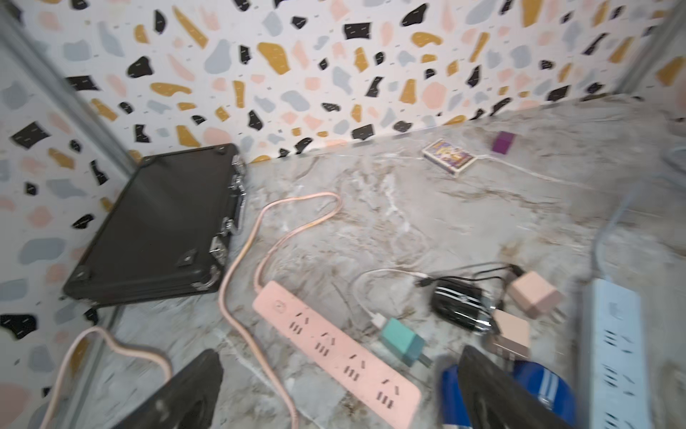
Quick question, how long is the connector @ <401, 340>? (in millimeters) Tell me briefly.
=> Measured along its longest side, the connector @ <401, 340> is about 77 millimeters.
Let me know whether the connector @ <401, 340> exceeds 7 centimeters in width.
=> no
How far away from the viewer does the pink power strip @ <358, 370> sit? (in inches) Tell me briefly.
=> Along the camera's viewing axis, the pink power strip @ <358, 370> is 10.6 inches out.
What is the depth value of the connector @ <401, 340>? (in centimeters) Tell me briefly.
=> Looking through the camera, the connector @ <401, 340> is about 27.3 centimeters away.
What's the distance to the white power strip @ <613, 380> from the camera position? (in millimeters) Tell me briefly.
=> In this image, the depth of the white power strip @ <613, 380> is roughly 244 millimeters.
